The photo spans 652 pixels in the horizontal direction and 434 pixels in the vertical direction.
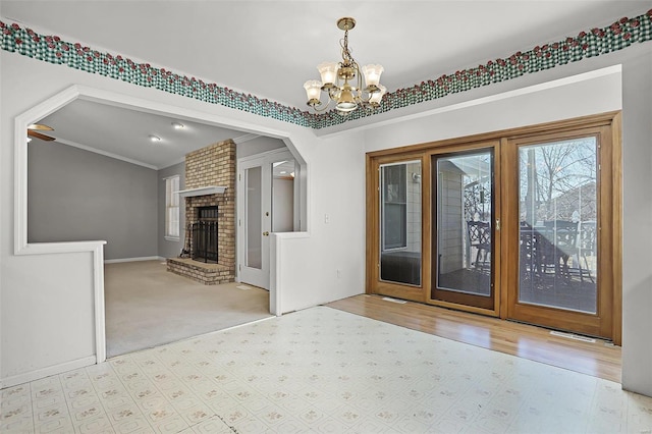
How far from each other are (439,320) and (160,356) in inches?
112

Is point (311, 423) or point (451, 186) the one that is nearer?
point (311, 423)

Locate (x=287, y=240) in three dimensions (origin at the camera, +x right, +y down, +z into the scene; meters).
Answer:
(-0.48, 0.30, 4.30)

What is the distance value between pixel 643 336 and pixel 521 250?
5.27 ft

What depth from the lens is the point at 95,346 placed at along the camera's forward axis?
2770 millimetres

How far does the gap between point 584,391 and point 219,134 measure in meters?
5.85

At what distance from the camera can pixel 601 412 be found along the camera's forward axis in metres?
2.08

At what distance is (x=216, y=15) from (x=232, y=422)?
8.43 feet

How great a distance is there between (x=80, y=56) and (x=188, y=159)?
522cm

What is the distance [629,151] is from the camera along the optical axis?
229cm

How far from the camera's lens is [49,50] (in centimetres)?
253

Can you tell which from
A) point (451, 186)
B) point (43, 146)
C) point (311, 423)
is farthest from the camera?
point (43, 146)

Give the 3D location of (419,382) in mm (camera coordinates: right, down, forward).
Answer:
(662, 1176, 2455)

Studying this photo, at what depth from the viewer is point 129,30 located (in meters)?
2.50

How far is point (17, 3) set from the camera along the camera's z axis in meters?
2.21

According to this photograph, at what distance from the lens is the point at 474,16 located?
235cm

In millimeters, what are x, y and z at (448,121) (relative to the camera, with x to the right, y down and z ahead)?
(1515, -1176, 4266)

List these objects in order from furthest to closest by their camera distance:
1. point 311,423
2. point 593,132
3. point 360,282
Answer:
point 360,282, point 593,132, point 311,423

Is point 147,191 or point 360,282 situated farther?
point 147,191

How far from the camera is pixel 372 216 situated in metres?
5.21

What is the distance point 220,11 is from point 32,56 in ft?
4.66

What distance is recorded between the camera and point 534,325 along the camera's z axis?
3.66 m

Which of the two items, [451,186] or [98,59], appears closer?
[98,59]
